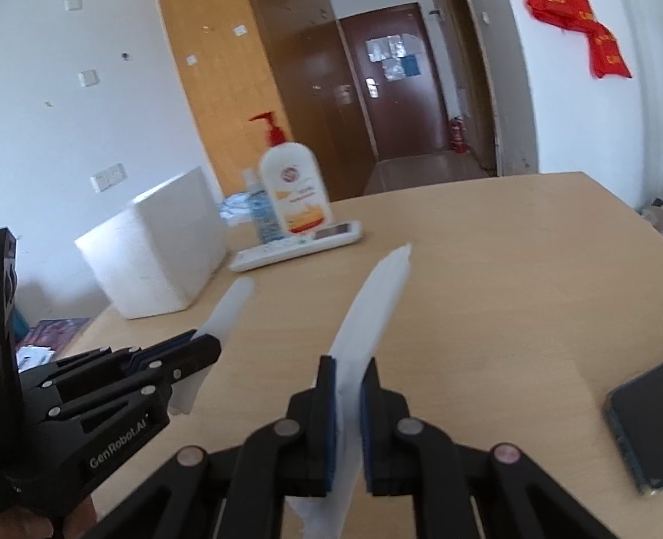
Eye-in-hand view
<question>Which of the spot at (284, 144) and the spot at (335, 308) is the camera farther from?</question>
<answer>The spot at (284, 144) is further away.</answer>
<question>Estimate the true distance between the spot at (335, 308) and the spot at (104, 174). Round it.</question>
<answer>It's about 137 cm.</answer>
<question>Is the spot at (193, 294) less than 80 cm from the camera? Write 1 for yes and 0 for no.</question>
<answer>1</answer>
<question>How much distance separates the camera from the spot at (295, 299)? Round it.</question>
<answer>It's roughly 34 cm from the lens.</answer>
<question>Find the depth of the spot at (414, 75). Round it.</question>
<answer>Roughly 329 cm from the viewpoint.</answer>
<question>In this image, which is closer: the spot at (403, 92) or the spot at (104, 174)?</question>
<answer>It looks like the spot at (104, 174) is nearer.</answer>
